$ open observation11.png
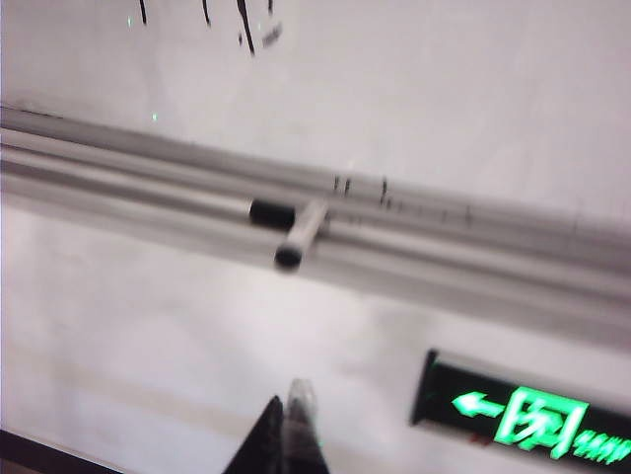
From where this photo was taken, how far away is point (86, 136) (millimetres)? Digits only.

384

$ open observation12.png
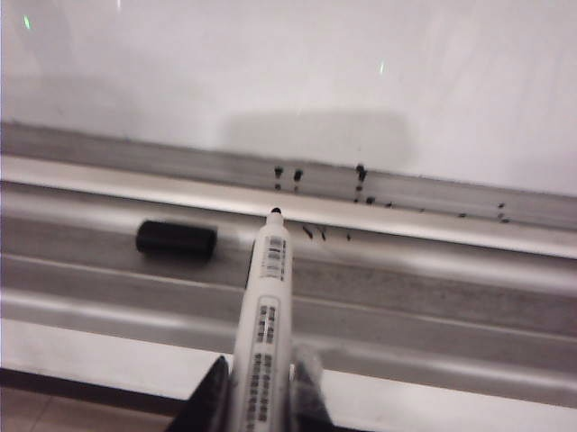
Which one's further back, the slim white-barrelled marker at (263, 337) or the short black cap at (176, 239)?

short black cap

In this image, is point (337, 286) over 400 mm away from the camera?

nope

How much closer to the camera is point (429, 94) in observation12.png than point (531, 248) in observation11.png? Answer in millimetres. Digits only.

161

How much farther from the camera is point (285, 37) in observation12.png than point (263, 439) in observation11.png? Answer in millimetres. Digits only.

61

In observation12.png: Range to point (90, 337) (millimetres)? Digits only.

164

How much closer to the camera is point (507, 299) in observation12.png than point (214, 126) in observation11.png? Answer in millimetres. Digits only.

174

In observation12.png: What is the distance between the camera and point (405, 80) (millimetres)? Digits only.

151

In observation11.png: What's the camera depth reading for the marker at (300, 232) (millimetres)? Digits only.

275

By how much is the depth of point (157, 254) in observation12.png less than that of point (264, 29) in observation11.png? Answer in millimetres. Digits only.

126

